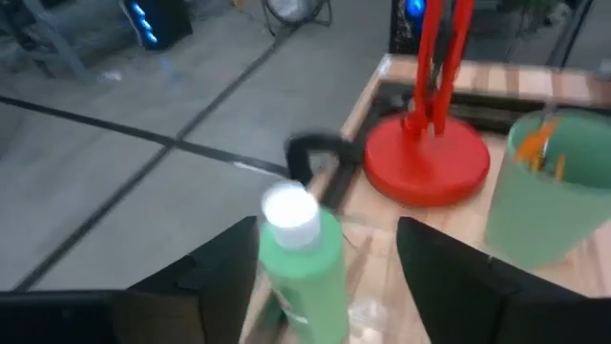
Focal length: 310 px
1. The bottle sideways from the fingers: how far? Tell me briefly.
Approximately 1.3 cm left.
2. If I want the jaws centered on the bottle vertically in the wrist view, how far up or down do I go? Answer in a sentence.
Jog 3.1 cm down.
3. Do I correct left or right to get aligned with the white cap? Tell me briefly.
Confirmed: left.
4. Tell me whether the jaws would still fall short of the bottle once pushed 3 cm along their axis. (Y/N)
Y.
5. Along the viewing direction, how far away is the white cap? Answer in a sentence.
That's 16.6 cm.
